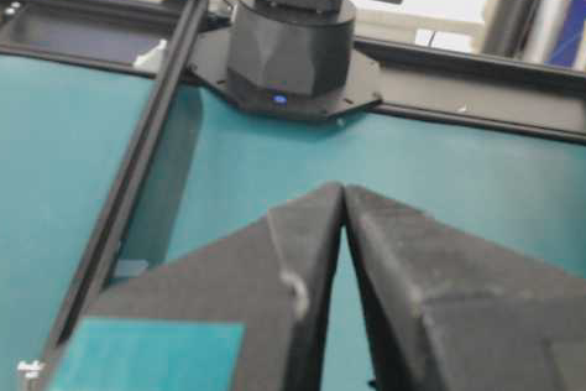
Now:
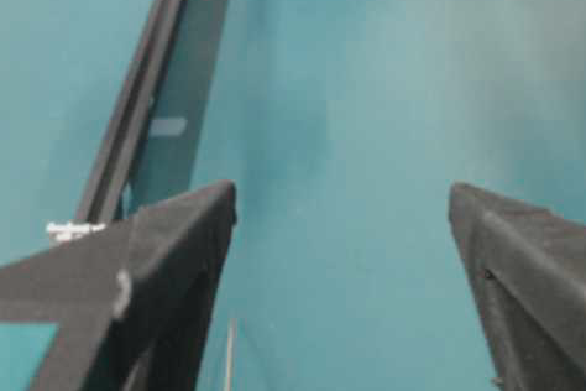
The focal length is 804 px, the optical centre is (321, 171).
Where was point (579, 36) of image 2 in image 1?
[509, 205]
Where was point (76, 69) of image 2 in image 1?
[49, 207]
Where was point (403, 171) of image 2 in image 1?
[344, 323]
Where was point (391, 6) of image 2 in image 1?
[342, 165]
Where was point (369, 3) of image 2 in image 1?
[322, 161]
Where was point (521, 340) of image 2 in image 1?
on the gripper
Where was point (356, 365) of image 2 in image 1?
out of view
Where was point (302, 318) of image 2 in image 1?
out of view
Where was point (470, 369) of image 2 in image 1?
out of view
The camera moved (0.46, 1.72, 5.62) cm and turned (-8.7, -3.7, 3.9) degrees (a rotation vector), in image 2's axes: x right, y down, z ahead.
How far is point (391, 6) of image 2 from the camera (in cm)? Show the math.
Match in image 1: (342, 165)
Lens distortion: small
With the camera's turn undone = (342, 165) rotated by (8.7, 3.7, -3.9) degrees = (390, 38)
Parallax in y = 38 − 6 = 32 px
Pixels from centre = 38 − 171 = -133 px
Depth = (focal length × move down − pixels from centre × move ahead) ÷ parallax = (804 × 1.72 − (-133) × 5.62) ÷ 32 = (1382.88 − (-747.46)) ÷ 32 = 2130.34 ÷ 32 = 66.6 cm
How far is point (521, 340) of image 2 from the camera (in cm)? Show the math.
Match in image 1: it moves with the camera, so can't triangulate
Depth by eye ≈ 12.3 cm
